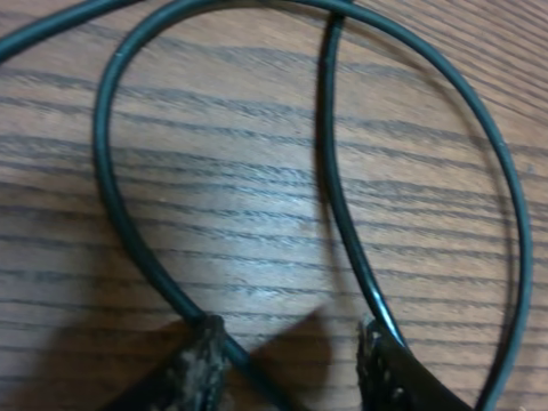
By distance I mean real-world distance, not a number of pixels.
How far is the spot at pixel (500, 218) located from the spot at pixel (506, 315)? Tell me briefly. Roughly 35 mm in a straight line.
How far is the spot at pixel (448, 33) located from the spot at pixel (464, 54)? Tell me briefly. Roughly 10 mm in a straight line.
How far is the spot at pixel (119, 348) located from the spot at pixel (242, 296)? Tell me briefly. Roughly 33 mm in a straight line.
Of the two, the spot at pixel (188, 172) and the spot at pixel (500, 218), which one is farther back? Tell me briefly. The farther one is the spot at pixel (500, 218).
